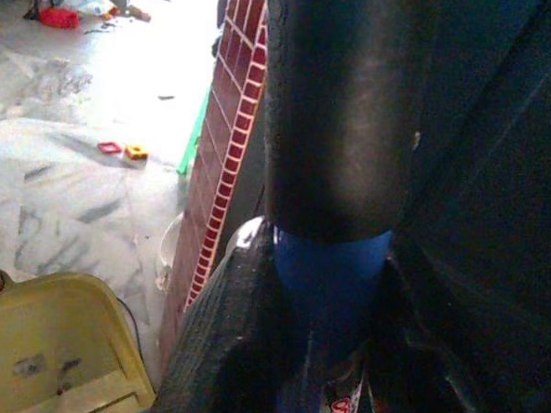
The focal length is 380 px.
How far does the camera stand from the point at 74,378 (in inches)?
21.31

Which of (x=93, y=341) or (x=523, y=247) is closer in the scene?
(x=523, y=247)

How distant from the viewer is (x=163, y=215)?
4.045 ft

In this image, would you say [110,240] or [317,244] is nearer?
[317,244]

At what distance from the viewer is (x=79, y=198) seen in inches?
46.69

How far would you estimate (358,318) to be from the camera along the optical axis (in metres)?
0.070

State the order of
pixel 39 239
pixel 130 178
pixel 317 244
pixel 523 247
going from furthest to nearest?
pixel 130 178 > pixel 39 239 > pixel 523 247 > pixel 317 244

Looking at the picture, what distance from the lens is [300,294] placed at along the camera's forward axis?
0.067m

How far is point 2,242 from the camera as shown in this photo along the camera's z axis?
0.976m

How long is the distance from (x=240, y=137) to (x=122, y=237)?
0.848 metres

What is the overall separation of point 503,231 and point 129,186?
119.3cm

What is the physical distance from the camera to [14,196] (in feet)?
3.656

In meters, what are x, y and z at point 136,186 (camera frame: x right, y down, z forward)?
(-0.483, -0.070, 1.314)

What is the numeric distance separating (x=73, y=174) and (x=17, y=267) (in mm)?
426

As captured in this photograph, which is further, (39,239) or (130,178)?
(130,178)

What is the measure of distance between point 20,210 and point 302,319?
1246mm

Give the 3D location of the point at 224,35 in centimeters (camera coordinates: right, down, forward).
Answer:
(-5.9, -19.7, 43.6)

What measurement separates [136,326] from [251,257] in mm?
933

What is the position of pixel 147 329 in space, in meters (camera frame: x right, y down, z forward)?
(-0.303, 0.292, 0.895)

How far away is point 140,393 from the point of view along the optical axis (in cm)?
55.1

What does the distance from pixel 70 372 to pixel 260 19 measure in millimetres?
529

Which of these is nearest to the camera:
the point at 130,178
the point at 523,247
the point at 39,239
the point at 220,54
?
the point at 523,247

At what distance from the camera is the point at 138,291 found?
3.188 ft
